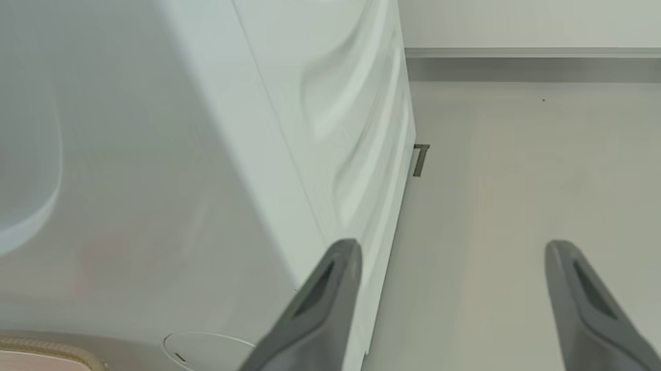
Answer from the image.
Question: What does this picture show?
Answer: It shows a close view of a shiny white appliance with a ridged side panel next to a plain pale grey surface, with two grey gripper fingers at the bottom.

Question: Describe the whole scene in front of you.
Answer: A large glossy white appliance, which looks like a washing machine or dryer, fills the left side, with wavy ridges pressed into its side panel. To its right is a plain pale grey surface with a small dark mark beside the appliance and a white strip along the top. Two grey gripper fingers reach in from the bottom, and a bit of something pinkish with a tan edge shows in the lower left corner.

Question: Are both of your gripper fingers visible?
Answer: Yes, both are visible.

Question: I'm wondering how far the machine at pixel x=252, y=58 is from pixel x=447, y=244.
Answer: 41.9 cm

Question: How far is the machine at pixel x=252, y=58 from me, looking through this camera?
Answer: 30.2 cm

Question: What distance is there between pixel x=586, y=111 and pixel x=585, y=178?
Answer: 19.2 cm

